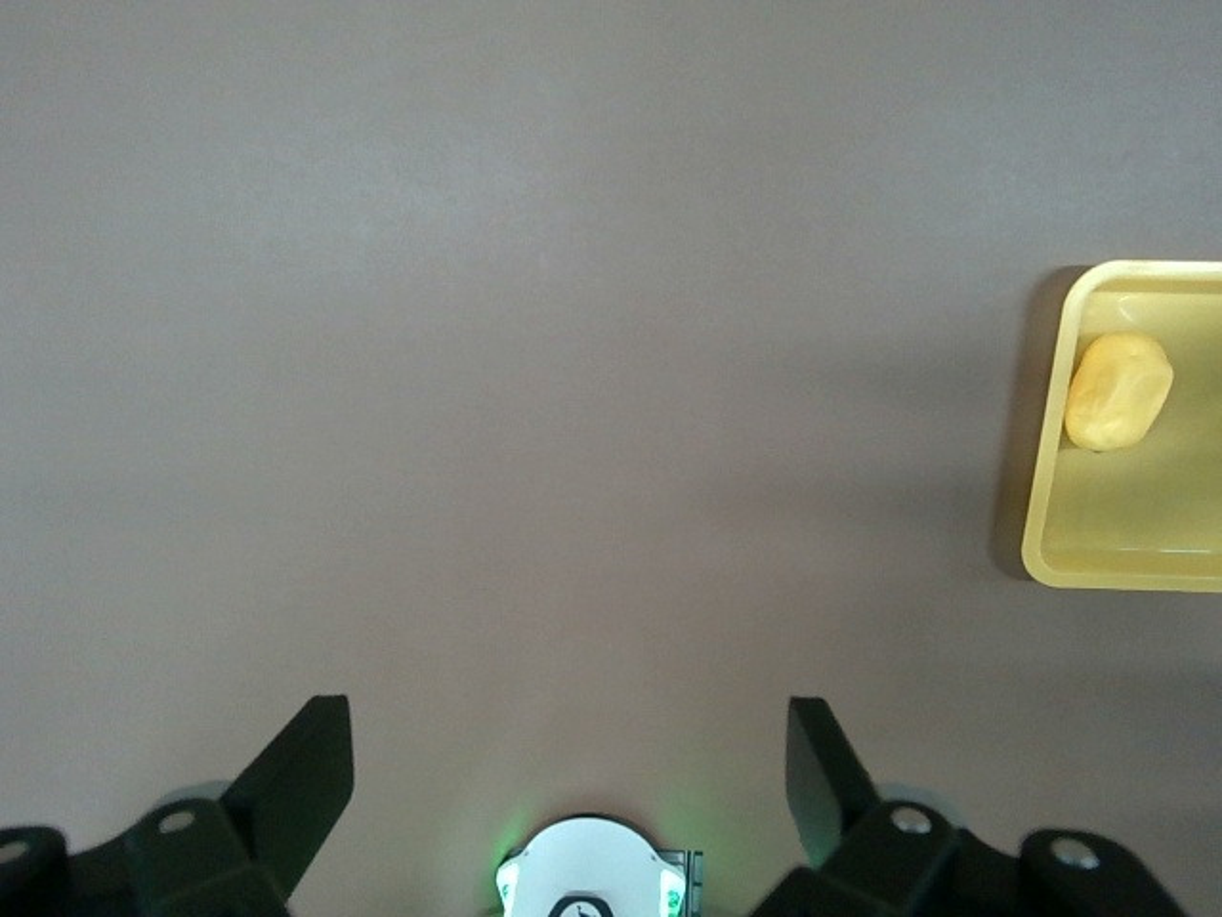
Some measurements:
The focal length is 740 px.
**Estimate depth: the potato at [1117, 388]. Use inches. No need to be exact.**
21

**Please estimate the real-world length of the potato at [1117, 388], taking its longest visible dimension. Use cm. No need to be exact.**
9

